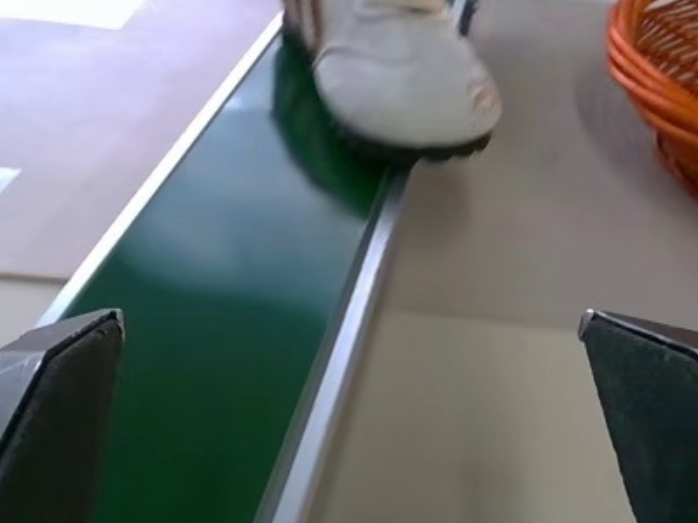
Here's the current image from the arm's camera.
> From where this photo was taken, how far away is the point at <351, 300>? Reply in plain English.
The depth at the point at <351, 300> is 7.7 inches.
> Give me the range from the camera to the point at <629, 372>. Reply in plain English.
Relative to the camera, the point at <629, 372> sits at a depth of 3.7 inches.
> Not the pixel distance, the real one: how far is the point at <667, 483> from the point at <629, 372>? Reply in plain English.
The straight-line distance between the point at <667, 483> and the point at <629, 372> is 0.6 inches.
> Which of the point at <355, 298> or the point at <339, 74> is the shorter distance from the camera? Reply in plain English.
Of the point at <355, 298> and the point at <339, 74>, the shallower in depth is the point at <355, 298>.
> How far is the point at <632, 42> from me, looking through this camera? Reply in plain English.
The camera sees the point at <632, 42> at a depth of 14.7 inches.
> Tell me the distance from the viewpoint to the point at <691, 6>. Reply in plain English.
The distance from the camera to the point at <691, 6> is 17.5 inches.
